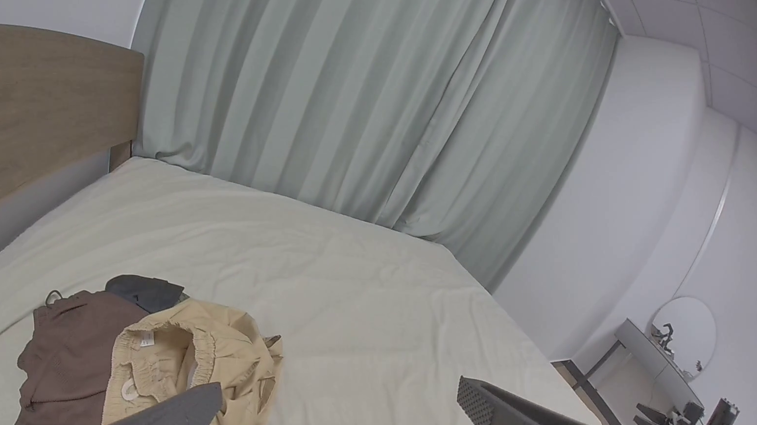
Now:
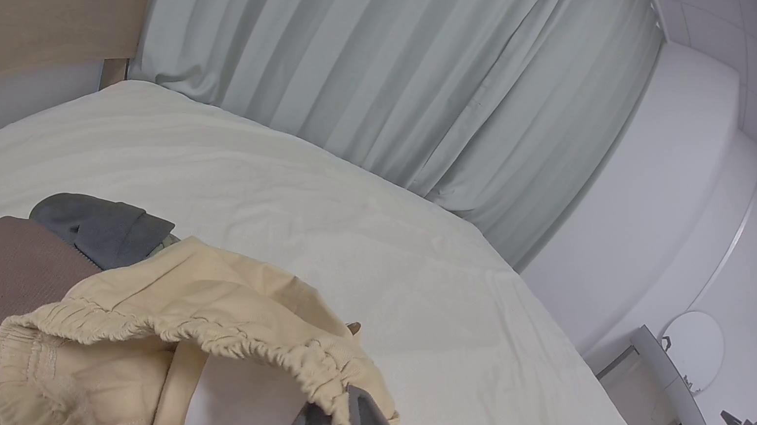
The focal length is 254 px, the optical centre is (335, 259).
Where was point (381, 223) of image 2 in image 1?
[333, 263]
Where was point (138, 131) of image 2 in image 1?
[151, 214]
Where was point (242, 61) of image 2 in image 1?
[223, 135]
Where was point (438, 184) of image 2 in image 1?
[403, 215]
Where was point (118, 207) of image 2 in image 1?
[154, 281]
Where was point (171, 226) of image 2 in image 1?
[182, 288]
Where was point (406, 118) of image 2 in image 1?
[365, 164]
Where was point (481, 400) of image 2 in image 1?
[384, 388]
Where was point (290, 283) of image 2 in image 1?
[242, 316]
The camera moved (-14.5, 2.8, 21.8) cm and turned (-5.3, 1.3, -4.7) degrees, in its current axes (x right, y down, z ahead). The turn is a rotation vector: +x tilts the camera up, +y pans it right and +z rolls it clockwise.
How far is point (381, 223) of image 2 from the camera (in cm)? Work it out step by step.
Match in image 1: (333, 263)
Lens distortion: small
With the camera's turn undone = (333, 263) rotated by (5.3, -1.3, 4.7) degrees = (328, 239)
Disparity in x = 328 - 381 = -53 px
Pixels from centre = 328 - 335 = -7 px
Depth = (focal length × move right - pixels from centre × move ahead) / disparity = (254 × (-14.5) - (-7) × 21.8) / (-53) = (-3683 - (-152.6)) / (-53) = -3530.4 / (-53) = 66.6 cm
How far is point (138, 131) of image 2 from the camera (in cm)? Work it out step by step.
Match in image 1: (151, 214)
Lens distortion: too large to triangulate
Depth ≈ 42.1 cm
